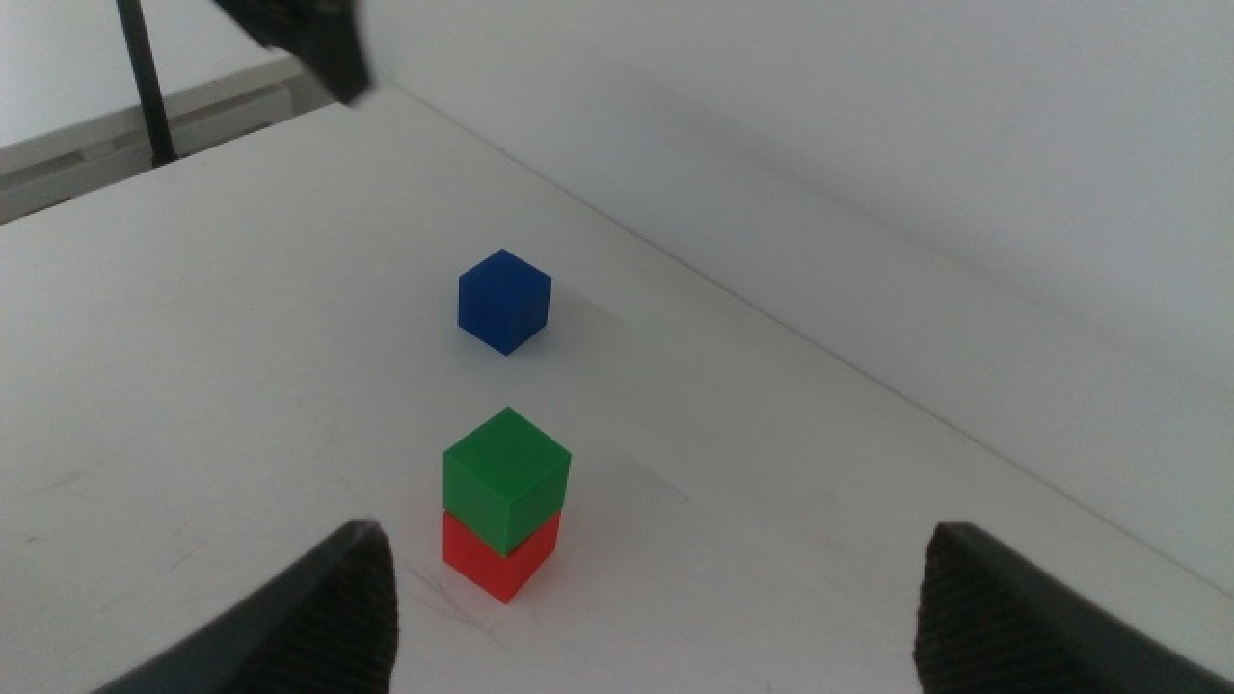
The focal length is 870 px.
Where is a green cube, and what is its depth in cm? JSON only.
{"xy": [508, 463], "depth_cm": 46.7}
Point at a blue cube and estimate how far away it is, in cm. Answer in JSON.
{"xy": [504, 286], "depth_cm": 64.2}
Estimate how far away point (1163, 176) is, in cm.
50.7
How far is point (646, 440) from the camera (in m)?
0.628
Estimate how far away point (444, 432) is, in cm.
60.4
